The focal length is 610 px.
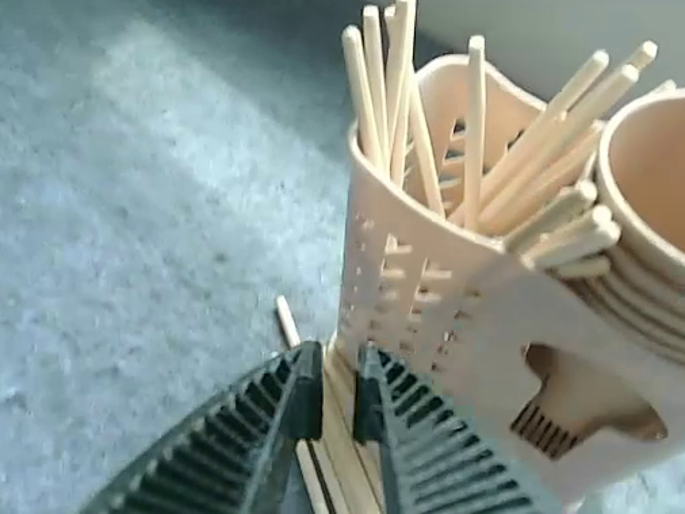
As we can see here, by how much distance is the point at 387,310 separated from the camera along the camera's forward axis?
245 millimetres

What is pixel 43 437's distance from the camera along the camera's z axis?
28.8 cm

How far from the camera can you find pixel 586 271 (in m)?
0.156

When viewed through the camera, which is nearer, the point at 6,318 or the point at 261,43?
the point at 6,318

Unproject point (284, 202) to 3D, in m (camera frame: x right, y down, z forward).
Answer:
(-0.036, -0.035, 0.387)

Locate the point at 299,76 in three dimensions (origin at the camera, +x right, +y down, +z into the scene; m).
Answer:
(-0.033, -0.139, 0.468)

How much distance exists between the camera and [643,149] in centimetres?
18.1

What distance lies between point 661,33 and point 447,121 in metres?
0.232

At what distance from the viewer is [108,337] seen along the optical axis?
12.59 inches

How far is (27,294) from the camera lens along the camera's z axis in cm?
33.2

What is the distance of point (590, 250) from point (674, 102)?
0.059 metres

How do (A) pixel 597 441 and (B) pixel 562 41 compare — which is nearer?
(A) pixel 597 441

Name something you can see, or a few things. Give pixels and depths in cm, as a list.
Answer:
- basket [454, 311]: 21.3 cm

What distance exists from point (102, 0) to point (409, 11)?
41.6 cm

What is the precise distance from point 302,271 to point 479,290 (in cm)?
17.5

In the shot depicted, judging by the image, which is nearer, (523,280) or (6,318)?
(523,280)

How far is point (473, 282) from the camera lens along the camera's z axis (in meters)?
0.193

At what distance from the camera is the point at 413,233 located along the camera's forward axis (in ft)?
0.644
